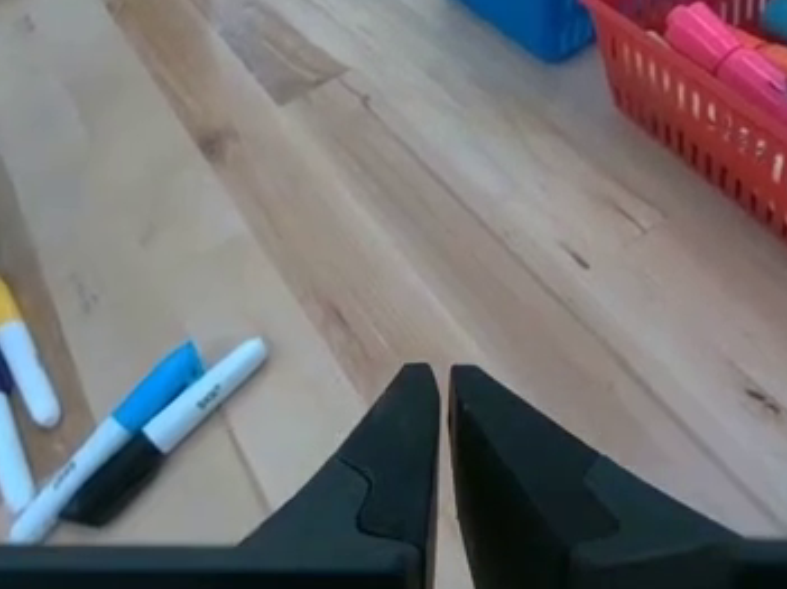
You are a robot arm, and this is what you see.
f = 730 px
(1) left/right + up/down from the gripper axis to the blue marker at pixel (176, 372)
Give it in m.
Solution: The gripper should go 0.081m left and 0.073m down.
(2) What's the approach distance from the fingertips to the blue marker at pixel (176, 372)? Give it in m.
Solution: Around 0.136m forward.
